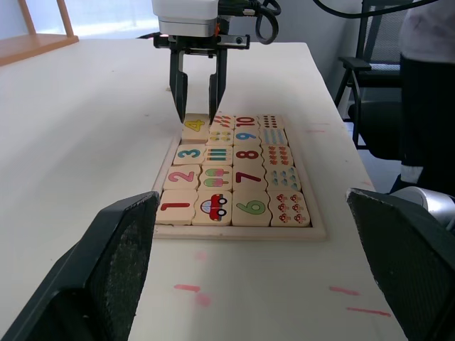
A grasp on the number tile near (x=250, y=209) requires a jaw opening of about 1.0 in.
